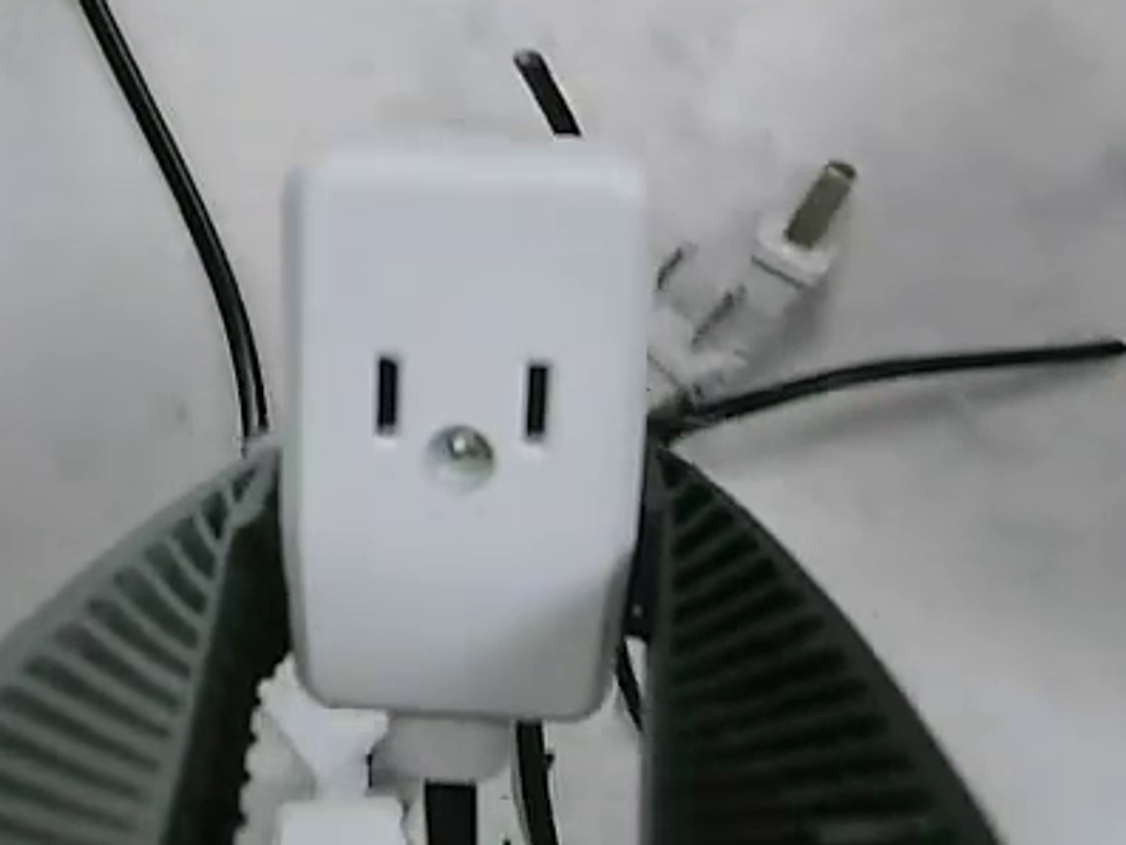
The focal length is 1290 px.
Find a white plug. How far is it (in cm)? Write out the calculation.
Position in the image: (466, 282)
Edge pixels: (288, 454), (640, 462)
Size in the image = sqrt((640 - 288)**2 + (462 - 454)**2) = 352 px
True size ~ 3.0 cm
Depth = focal length * true size / size in the image = 1290 * 3.0 / 352 = 11.0 cm
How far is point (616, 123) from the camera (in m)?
0.232
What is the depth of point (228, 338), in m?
0.253
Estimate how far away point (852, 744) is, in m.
0.088
